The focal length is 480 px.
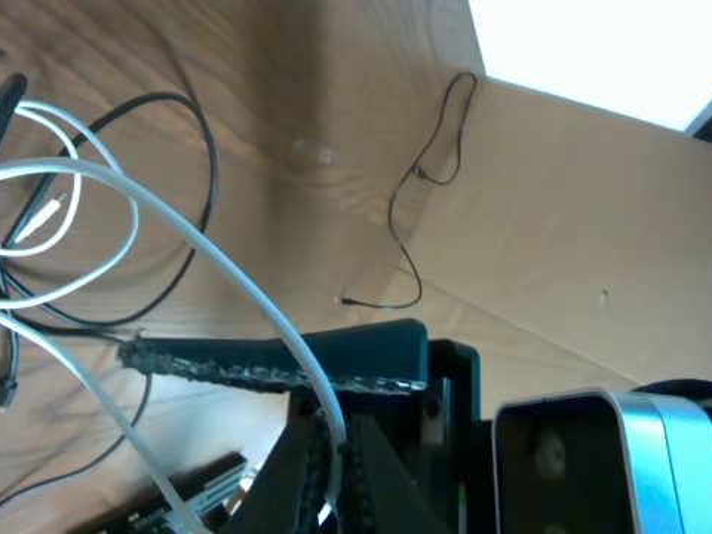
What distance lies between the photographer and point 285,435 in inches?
3.16

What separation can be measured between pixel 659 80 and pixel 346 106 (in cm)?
49.4

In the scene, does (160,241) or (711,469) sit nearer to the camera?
(711,469)

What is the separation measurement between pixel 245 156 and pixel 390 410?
32.0 centimetres

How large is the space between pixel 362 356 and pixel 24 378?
0.984 ft

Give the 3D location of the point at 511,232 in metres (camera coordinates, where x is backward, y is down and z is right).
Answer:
(-0.928, -0.066, 0.292)

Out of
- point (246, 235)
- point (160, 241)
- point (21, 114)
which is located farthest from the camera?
point (246, 235)

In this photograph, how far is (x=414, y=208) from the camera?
914mm

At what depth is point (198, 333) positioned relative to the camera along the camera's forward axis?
476 mm

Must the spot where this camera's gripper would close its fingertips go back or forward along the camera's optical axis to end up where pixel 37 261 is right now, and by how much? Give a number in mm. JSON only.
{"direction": "forward", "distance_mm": 191}

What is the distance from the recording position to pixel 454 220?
38.03 inches

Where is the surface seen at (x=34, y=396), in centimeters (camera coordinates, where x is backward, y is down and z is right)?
(-33.0, 9.3, -23.0)

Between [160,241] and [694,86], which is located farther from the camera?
[694,86]

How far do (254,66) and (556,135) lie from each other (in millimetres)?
704

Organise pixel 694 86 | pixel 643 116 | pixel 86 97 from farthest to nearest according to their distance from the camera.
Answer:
pixel 643 116
pixel 694 86
pixel 86 97

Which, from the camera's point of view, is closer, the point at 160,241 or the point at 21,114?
the point at 21,114

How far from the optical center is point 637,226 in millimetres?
858

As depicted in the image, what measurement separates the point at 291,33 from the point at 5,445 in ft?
1.26

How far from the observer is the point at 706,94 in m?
0.70

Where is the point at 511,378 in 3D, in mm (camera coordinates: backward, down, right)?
(-915, 210, 288)

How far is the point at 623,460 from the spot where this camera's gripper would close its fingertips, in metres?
0.06

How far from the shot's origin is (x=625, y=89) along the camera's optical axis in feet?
2.56

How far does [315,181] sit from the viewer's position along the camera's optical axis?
54.5 cm

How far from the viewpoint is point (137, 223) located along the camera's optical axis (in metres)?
0.34

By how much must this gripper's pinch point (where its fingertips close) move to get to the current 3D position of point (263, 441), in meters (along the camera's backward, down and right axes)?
(-0.676, 0.248, -0.145)

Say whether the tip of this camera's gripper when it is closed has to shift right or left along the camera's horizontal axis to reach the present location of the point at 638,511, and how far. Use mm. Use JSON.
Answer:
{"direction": "right", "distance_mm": 55}

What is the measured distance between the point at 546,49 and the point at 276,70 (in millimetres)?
538
